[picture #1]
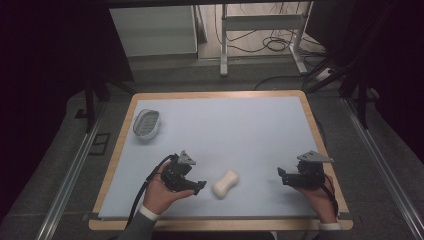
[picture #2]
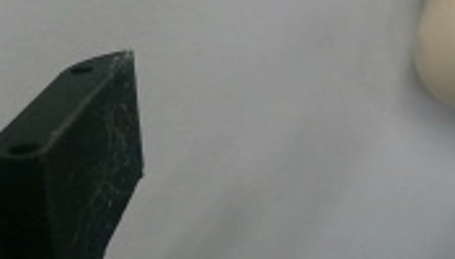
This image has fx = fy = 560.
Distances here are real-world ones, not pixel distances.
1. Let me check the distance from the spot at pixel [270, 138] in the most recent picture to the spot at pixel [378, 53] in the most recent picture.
4.5 cm
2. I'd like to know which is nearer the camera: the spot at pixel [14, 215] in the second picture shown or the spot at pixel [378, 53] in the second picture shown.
the spot at pixel [14, 215] in the second picture shown
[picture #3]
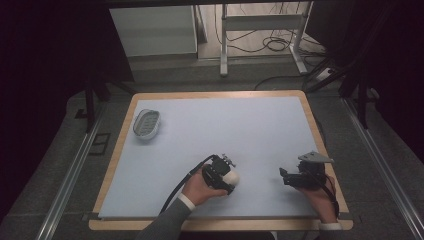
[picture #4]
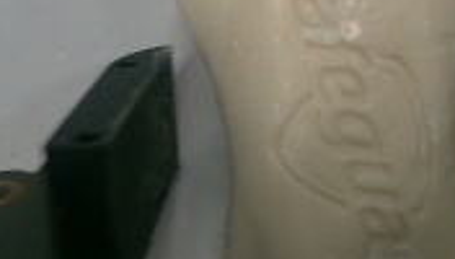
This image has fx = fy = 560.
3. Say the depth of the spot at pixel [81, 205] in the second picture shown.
8.6 cm
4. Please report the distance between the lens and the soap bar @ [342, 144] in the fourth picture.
7.4 cm
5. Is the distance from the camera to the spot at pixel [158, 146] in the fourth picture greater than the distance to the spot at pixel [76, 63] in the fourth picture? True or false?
false
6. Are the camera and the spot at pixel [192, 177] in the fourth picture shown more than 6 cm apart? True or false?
true
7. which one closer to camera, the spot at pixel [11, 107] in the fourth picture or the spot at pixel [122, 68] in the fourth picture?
the spot at pixel [122, 68] in the fourth picture
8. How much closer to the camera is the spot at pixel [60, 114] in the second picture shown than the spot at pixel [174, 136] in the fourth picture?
2.2 cm
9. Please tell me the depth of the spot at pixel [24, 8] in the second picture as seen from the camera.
18.1 cm
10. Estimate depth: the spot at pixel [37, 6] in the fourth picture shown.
11.4 cm
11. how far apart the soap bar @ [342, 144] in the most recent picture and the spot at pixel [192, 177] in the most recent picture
4.4 cm
